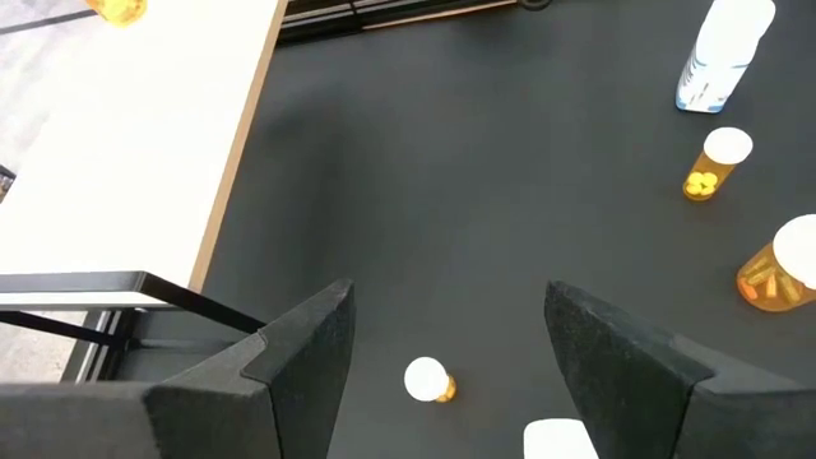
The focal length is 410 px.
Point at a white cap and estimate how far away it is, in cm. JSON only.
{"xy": [729, 144], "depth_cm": 28.1}
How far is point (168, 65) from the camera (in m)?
0.335
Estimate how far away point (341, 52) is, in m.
0.517
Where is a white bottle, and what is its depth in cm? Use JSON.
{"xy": [737, 18], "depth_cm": 29.8}
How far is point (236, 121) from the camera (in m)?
0.286
